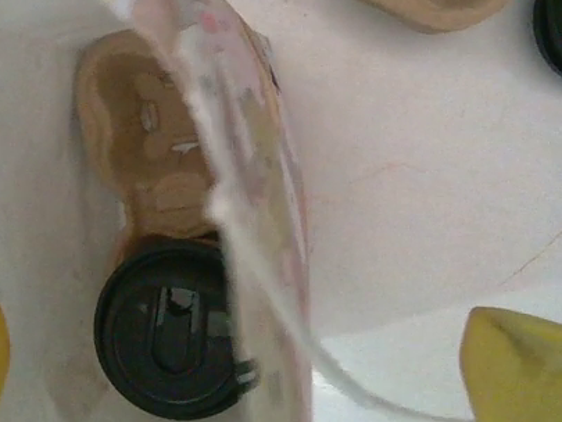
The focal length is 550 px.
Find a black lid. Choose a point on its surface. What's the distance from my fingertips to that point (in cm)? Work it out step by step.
Where the fingertips would meet: at (237, 331), depth ≈ 9.4 cm
Black lid: at (163, 331), depth ≈ 25.8 cm
Forward = object depth − fingertip depth = 25.8 − 9.4 = 16.4 cm
Right of the fingertips ≈ -3.3 cm
Down from the fingertips ≈ 5.9 cm
Distance = √(forward² + right² + down²) = √(16.4² + (-3.3)² + 5.9²) = 17.7 cm
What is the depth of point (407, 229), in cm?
35.1
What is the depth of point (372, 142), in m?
0.352
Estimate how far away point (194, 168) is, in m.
0.335
